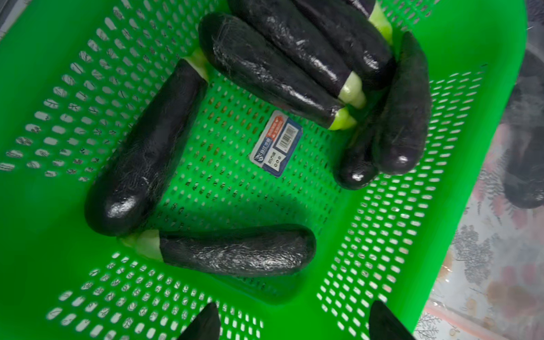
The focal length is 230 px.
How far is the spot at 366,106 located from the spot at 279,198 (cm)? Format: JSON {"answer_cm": 12.5}
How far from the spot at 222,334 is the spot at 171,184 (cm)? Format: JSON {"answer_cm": 12.0}
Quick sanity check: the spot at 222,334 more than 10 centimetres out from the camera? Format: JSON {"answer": true}
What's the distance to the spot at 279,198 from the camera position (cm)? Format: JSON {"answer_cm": 22.5}
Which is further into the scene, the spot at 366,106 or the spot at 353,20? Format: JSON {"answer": "spot at 366,106"}
